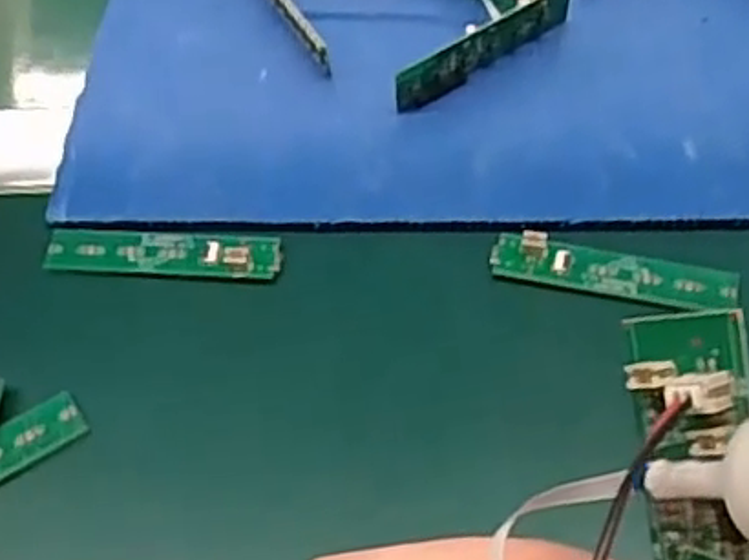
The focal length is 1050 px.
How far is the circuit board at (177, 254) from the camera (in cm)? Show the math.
Edge pixels: (46, 249), (282, 260)
Real span ≈ 8.5 cm
Span in pixels = √((282 - 46)² + (260 - 249)²) = 236 px
Depth = focal length × real span / span in pixels = 1050 × 8.5 / 236 = 37.8 cm
